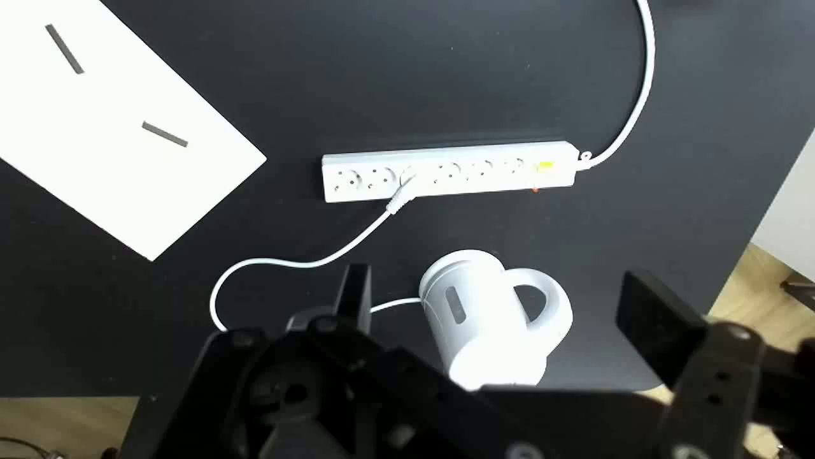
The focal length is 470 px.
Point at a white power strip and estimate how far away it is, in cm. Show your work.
Position in the image: (510, 166)
Edge pixels: (323, 178), (576, 163)
Apparent size = √((576 − 323)² + (178 − 163)²) = 253 px
Physical size ≈ 32.3 cm
Depth = focal length × physical size / apparent size = 470 × 32.3 / 253 = 60.0 cm
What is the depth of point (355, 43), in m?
0.53
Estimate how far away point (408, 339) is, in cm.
75.7
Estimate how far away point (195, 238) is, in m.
0.61
